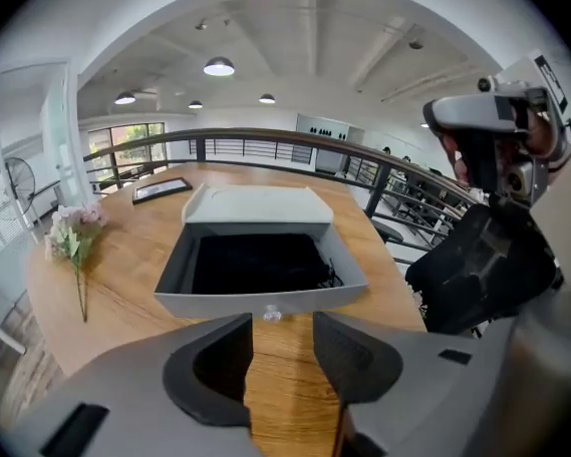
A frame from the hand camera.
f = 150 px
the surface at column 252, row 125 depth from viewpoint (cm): 589.5
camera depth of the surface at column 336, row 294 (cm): 16.3
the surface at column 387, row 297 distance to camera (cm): 20.4
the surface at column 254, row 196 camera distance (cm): 28.1
